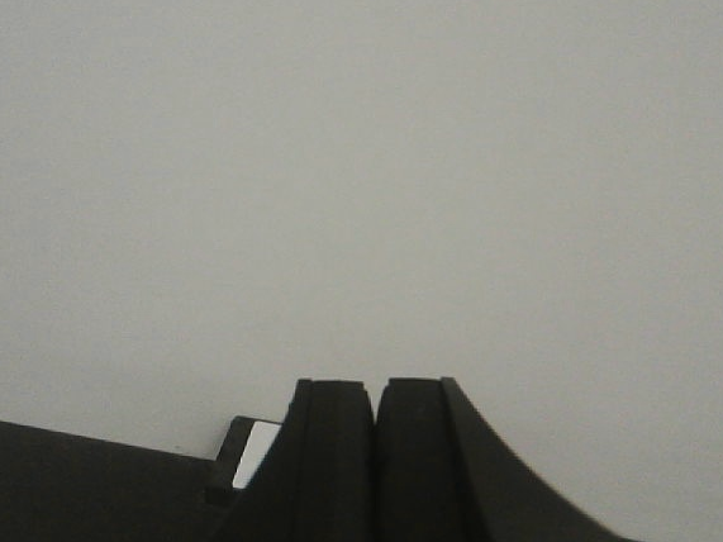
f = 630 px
Comparing how far the spot at 591,242 and the spot at 271,512 are from the camera, the farther is the spot at 591,242.
Measured from the camera, the spot at 215,48 is 738 millimeters away.
The spot at 709,486 appears at a camera distance of 746 millimeters.
The camera is separated from the spot at 9,295 by 827 millimeters.
